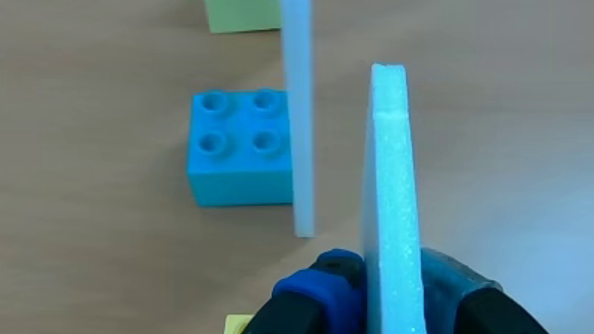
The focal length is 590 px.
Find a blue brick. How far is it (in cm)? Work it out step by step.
Location: (241, 160)
Edge pixels: (236, 93), (240, 205)
Size in the image = sqrt((240 - 236)^2 + (205 - 93)^2) = 112 px
Real size ≈ 3.6 cm
Distance from the camera = focal length * real size / size in the image = 590 * 3.6 / 112 = 19.0 cm
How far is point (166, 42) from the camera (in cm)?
22.5
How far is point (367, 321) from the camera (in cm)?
10.8
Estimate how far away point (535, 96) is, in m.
0.225
